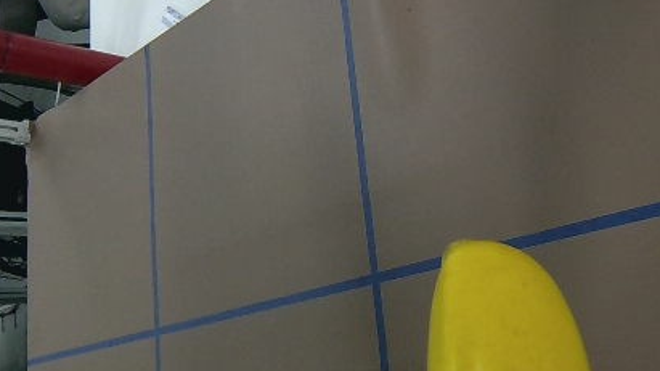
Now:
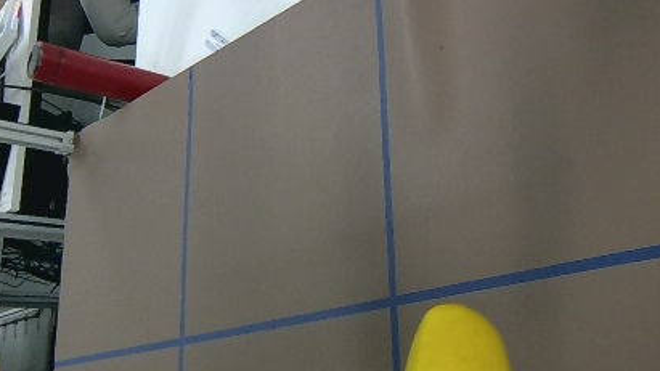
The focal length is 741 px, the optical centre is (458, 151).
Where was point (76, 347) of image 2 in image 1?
[49, 343]
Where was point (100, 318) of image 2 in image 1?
[71, 313]
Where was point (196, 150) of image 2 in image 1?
[159, 132]
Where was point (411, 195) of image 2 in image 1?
[387, 166]
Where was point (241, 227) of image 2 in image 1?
[211, 210]
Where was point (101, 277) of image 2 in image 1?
[69, 270]
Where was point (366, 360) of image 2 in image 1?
[351, 341]
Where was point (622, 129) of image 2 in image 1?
[607, 83]
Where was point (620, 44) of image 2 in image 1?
out of view
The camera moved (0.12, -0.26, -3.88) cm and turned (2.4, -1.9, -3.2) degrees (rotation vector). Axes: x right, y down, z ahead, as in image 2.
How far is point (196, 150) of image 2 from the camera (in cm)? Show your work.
Match in image 1: (159, 132)
Lens distortion: small
Corrected for the turn = (159, 132) rotated by (-2.4, 1.9, 3.2) degrees = (188, 147)
Shift in x = 188 - 196 = -8 px, too small to triangulate
Depth ≈ 105.7 cm
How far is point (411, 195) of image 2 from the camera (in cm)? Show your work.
Match in image 1: (387, 166)
Lens distortion: small
Corrected for the turn = (387, 166) rotated by (-2.4, 1.9, 3.2) degrees = (410, 194)
Shift in x = 410 - 411 = -1 px, too small to triangulate
Depth ≈ 76.1 cm
